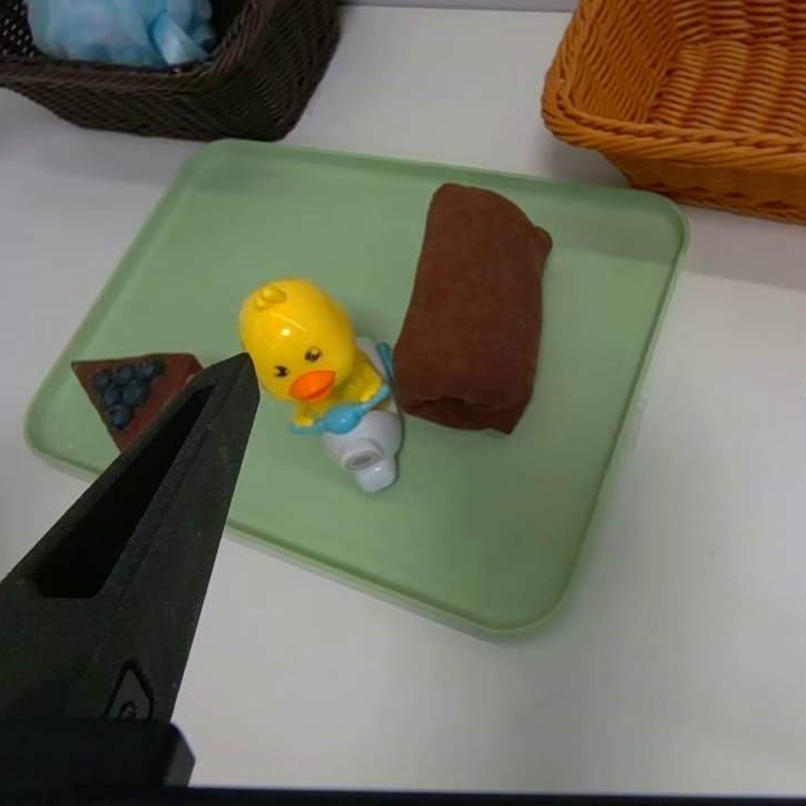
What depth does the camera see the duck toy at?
Somewhere near 32.9 centimeters.
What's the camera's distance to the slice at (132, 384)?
I'd say 41.2 centimeters.
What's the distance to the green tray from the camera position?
37.5 centimeters from the camera.
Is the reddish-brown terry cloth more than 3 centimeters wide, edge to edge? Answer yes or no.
Yes
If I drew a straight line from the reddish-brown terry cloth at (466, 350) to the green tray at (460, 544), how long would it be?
roughly 10.1 centimeters
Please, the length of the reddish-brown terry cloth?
12.5 centimeters, roughly.
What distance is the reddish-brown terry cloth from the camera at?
I'd estimate 35.3 centimeters.
